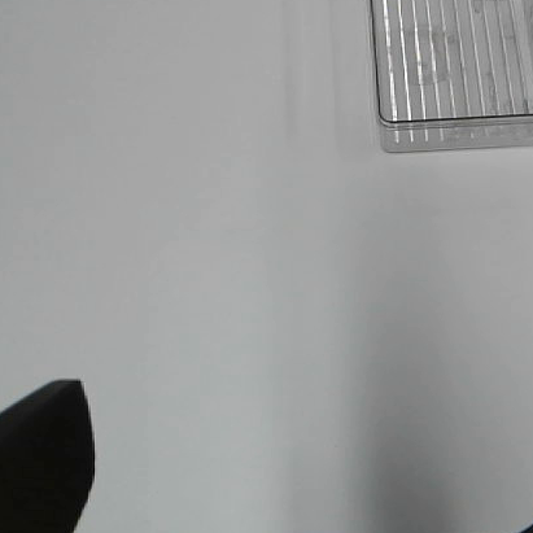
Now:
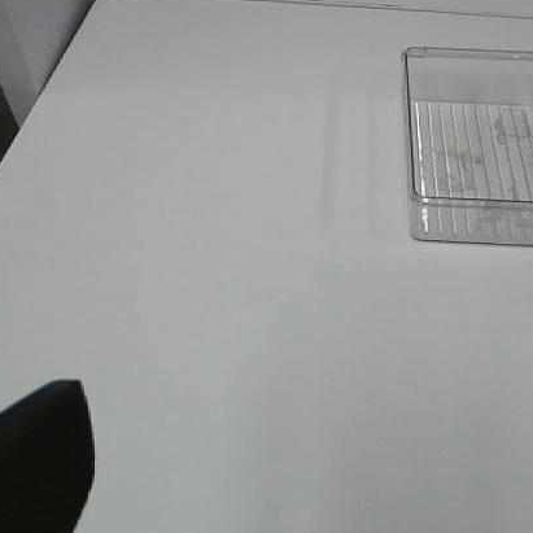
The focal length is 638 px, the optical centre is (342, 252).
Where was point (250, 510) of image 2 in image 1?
[254, 455]
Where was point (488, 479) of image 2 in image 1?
[462, 403]
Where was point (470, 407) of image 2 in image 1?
[445, 335]
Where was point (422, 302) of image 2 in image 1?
[396, 227]
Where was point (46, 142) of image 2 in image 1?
out of view
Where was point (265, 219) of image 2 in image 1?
[229, 145]
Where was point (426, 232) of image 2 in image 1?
[397, 144]
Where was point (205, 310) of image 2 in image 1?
[184, 261]
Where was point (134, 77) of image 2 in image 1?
out of view
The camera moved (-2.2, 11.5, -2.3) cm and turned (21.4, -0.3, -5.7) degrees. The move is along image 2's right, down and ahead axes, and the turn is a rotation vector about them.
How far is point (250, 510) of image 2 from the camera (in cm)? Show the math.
Same point in image 1: (254, 455)
Lens distortion: small
Corrected for the turn = (254, 455) rotated by (-21.4, 0.3, 5.7) degrees = (200, 756)
Shift in y = 756 - 510 = 246 px
Pixels from centre = 756 - 252 = 504 px
Depth = (focal length * move down - pixels from centre * move ahead) / shift = (638 * 11.5 - 504 * (-2.3)) / 246 = (7337 - (-1159.2)) / 246 = 8496.2 / 246 = 34.5 cm
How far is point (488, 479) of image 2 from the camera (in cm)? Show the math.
Same point in image 1: (462, 403)
Lens distortion: small
Corrected for the turn = (462, 403) rotated by (-21.4, 0.3, 5.7) degrees = (456, 709)
Shift in y = 709 - 479 = 230 px
Pixels from centre = 709 - 252 = 457 px
Depth = (focal length * move down - pixels from centre * move ahead) / shift = (638 * 11.5 - 457 * (-2.3)) / 230 = (7337 - (-1051.1)) / 230 = 8388.1 / 230 = 36.5 cm
